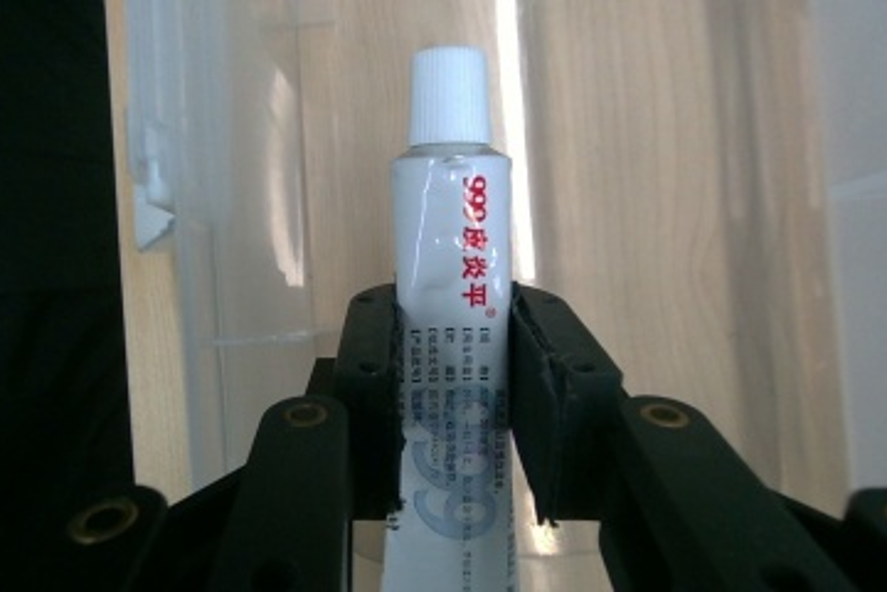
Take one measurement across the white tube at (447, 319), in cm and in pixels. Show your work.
Physical size ≈ 1.9 cm
Endpoints: (400, 319), (508, 319)
Apparent size = 508 - 400 = 108 px
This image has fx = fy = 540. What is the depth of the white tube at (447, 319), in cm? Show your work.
Distance = focal length * physical size / apparent size = 540 * 1.9 / 108 = 9.5 cm
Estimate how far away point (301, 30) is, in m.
0.220
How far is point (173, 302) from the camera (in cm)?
21.4
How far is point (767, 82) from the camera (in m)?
0.216
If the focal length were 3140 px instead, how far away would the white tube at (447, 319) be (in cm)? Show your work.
Distance = focal length * physical size / apparent size = 3140 * 1.9 / 108 = 55.2 cm
